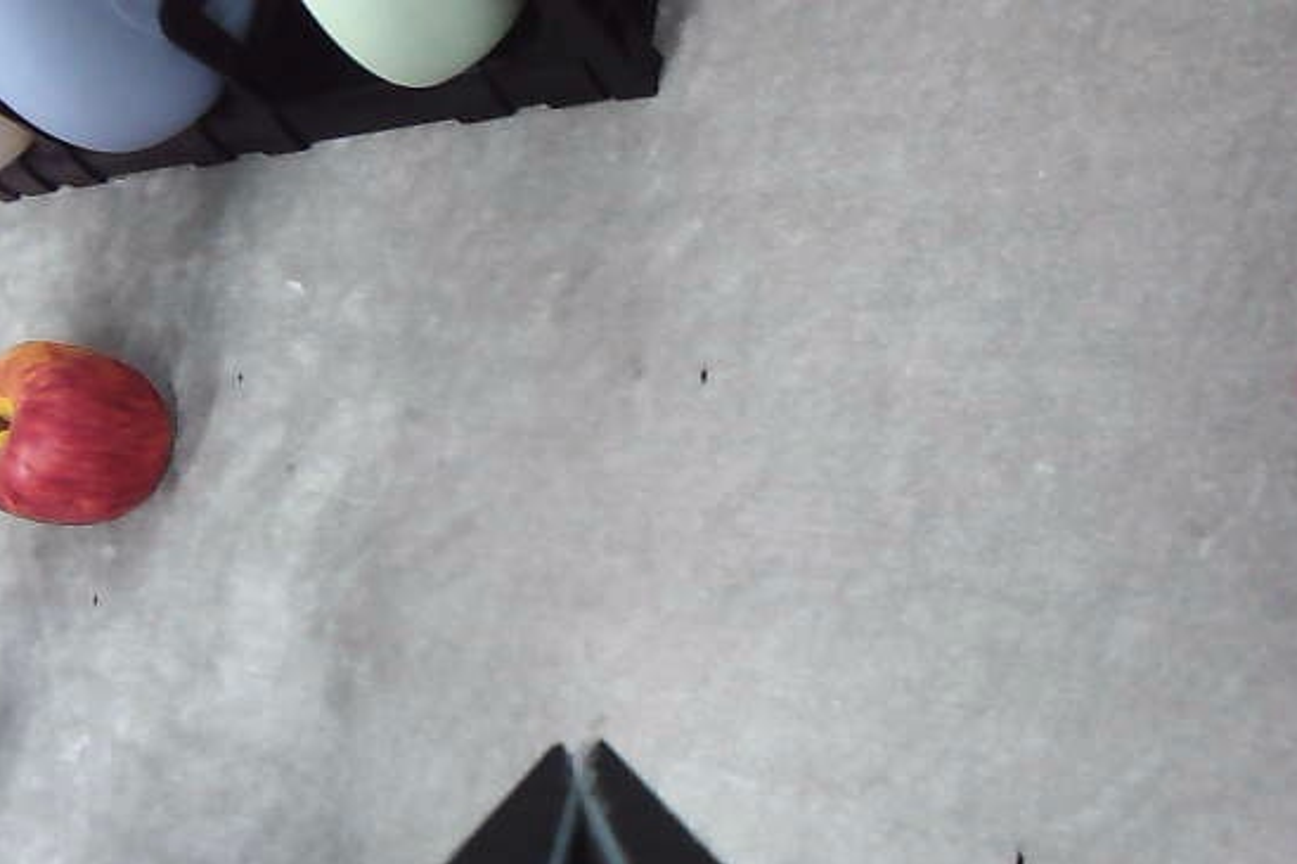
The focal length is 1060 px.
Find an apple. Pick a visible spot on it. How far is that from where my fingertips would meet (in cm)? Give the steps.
Where the fingertips would meet: at (583, 771), depth ≈ 13.4 cm
Apple: at (69, 424), depth ≈ 41.5 cm
Ahead = object depth - fingertip depth = 41.5 - 13.4 = 28.1 cm
Right of the fingertips ≈ -19.9 cm
Down from the fingertips ≈ -8.0 cm
Total distance = √(ahead² + right² + down²) = √(28.1² + (-19.9)² + (-8.0)²) = 35.3 cm
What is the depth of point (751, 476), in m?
0.321
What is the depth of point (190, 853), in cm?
42.0
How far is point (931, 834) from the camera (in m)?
0.279
